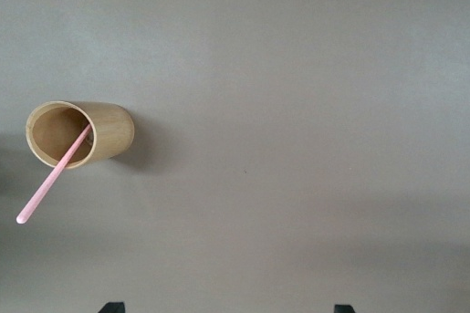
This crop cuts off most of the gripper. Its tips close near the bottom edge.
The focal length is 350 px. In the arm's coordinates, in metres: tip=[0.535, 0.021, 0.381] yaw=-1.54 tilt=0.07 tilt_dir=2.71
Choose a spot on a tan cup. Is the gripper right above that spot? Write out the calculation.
Tan cup: pixel (55, 123)
Where the gripper would land: (254, 179)
Offset right in the picture ≈ -0.252 m
Offset up in the picture ≈ 0.089 m
Picture right, in the arm's axes = (cos(yaw), sin(yaw)) = (cos(-1.54), sin(-1.54)) = (0.031, -1.000)
Picture up, in the arm's axes = (-sin(yaw), cos(yaw)) = (1.000, 0.031)
Move = offset right * picture right + offset up * picture up = -0.252 * (0.031, -1.000) + 0.089 * (1.000, 0.031) = (0.081, 0.255) m
New position = tip + move = (0.535, 0.021) + (0.081, 0.255) = (0.616, 0.276) m
Length of the move = sqrt(0.081^2 + 0.255^2) = 0.268 m
Lined up (within 0.02 m)? 0.268 >= 0.02, so no
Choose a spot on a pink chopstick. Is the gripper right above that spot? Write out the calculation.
Pink chopstick: pixel (32, 204)
Where the gripper would land: (254, 179)
Offset right in the picture ≈ -0.224 m
Offset up in the picture ≈ 0.006 m, ignoring height (the point only appears below the landing spot because of the viewpoint)
Picture right, in the arm's axes = (cos(yaw), sin(yaw)) = (cos(-1.54), sin(-1.54)) = (0.031, -1.000)
Picture up, in the arm's axes = (-sin(yaw), cos(yaw)) = (1.000, 0.031)
Move = offset right * picture right + offset up * picture up = -0.224 * (0.031, -1.000) + 0.006 * (1.000, 0.031) = (-0.001, 0.224) m
New position = tip + move = (0.535, 0.021) + (-0.001, 0.224) = (0.534, 0.245) m
Length of the move = sqrt((-0.001)^2 + 0.224^2) = 0.224 m
Lined up (within 0.02 m)? 0.224 >= 0.02, so no
